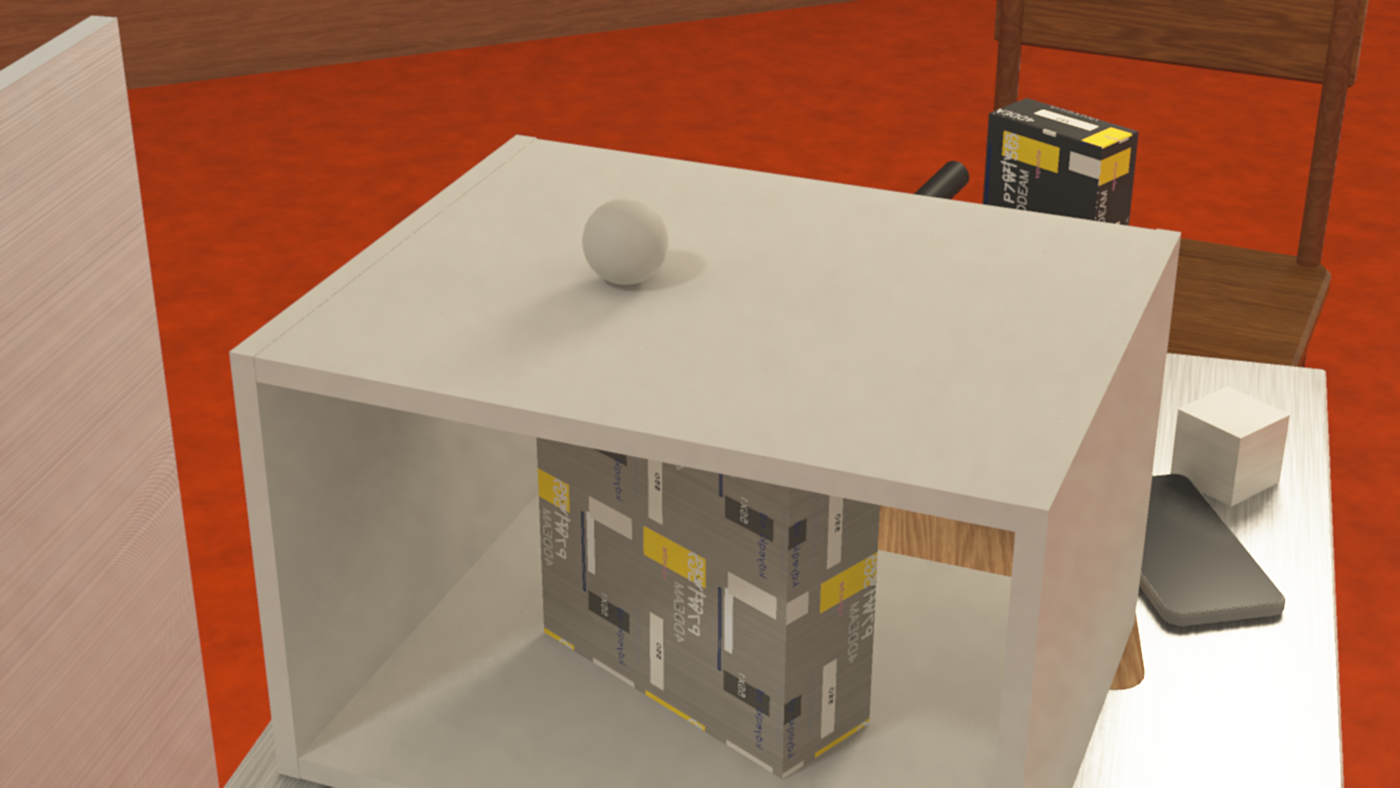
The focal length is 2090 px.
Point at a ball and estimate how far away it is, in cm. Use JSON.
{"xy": [625, 241], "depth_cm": 93.8}
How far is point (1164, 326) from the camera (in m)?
1.020
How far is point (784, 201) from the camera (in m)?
1.052
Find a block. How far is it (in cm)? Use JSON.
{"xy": [1230, 445], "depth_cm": 121.7}
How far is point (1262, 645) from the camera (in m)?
1.104
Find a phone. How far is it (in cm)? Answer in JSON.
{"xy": [1199, 561], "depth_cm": 116.1}
